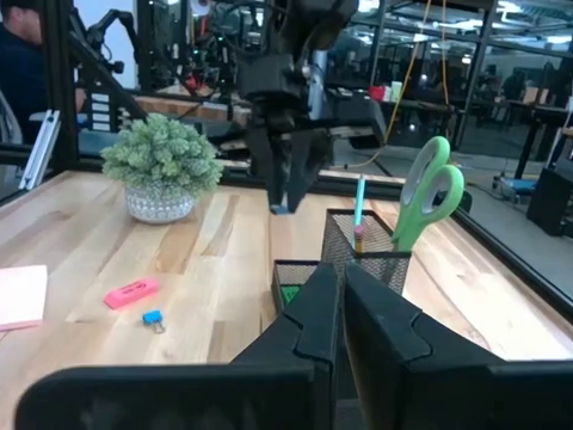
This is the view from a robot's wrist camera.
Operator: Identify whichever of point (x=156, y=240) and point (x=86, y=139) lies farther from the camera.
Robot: point (x=86, y=139)
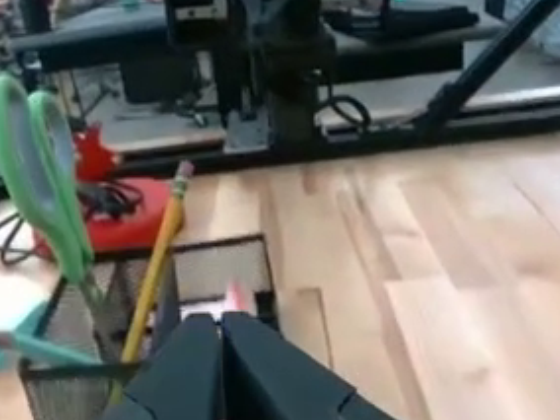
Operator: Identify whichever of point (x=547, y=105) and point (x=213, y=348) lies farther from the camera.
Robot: point (x=547, y=105)
